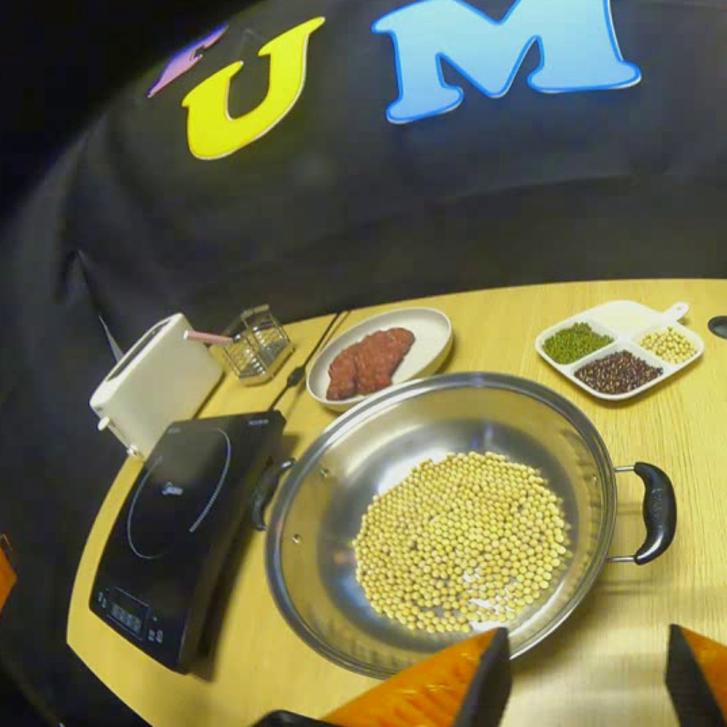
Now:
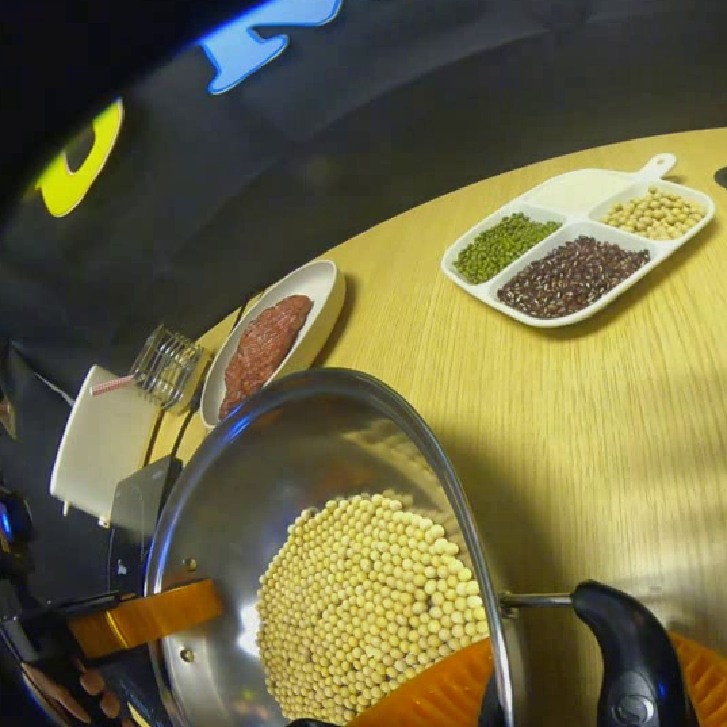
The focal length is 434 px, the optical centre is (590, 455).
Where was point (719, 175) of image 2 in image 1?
[710, 322]
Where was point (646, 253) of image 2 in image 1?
[661, 369]
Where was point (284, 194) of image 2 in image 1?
[406, 241]
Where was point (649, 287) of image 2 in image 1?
[659, 389]
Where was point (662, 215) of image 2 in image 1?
[673, 347]
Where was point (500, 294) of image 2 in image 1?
[575, 374]
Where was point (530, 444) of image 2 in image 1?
hidden
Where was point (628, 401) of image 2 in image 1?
[639, 442]
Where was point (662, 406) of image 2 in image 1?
[656, 447]
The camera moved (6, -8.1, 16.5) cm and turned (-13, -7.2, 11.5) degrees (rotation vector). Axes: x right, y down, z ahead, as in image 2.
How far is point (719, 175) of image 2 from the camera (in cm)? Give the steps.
In image 1: (710, 322)
Lens distortion: too large to triangulate
Depth by eye ≈ 25.0 cm
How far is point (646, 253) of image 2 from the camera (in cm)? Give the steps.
In image 1: (661, 369)
Lens distortion: too large to triangulate
Depth by eye ≈ 20.3 cm
